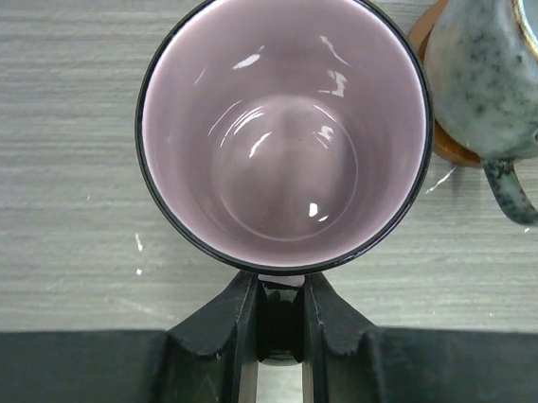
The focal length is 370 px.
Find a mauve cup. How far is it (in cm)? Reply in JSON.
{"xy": [284, 120], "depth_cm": 15.0}
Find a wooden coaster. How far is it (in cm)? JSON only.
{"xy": [448, 148], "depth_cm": 21.5}
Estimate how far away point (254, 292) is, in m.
0.110
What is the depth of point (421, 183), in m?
0.107
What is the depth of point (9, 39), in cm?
22.4
